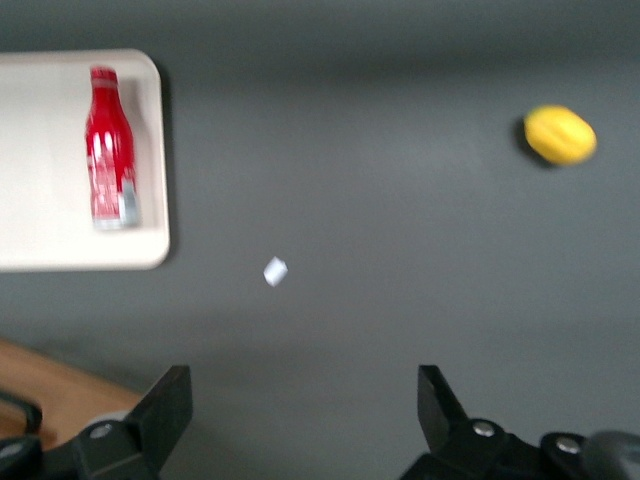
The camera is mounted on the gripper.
Input: To make space for a caption beside the yellow lemon, away from the bottle located at (107,135), should the image be padded on the right or left edge?
Output: Right
Input: If the tray located at (47,234) were pushed sideways toward the image's nearest edge, would it go left or right?
Output: Left
Input: If the image were flipped left-to-right, on which side of the bottle located at (107,135) would the yellow lemon be, left or right?
Output: Left
